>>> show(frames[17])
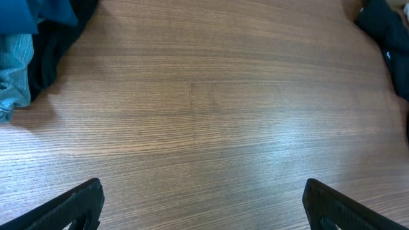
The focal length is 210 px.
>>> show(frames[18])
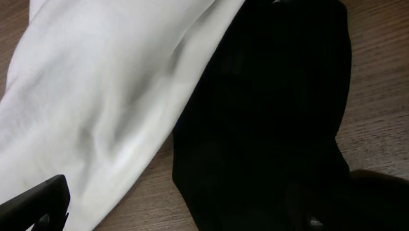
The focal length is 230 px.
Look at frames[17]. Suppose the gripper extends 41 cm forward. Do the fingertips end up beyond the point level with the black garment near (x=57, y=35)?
yes
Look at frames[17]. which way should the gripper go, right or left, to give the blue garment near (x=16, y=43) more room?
right
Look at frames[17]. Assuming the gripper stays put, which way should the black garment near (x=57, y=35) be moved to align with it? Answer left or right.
right
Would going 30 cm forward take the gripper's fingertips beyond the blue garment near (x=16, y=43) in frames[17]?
yes
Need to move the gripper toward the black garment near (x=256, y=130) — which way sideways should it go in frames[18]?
right
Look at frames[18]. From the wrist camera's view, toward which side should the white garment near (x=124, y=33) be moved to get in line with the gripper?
right
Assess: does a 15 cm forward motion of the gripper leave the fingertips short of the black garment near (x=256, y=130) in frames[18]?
no
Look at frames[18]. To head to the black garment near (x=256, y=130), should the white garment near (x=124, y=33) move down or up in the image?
down
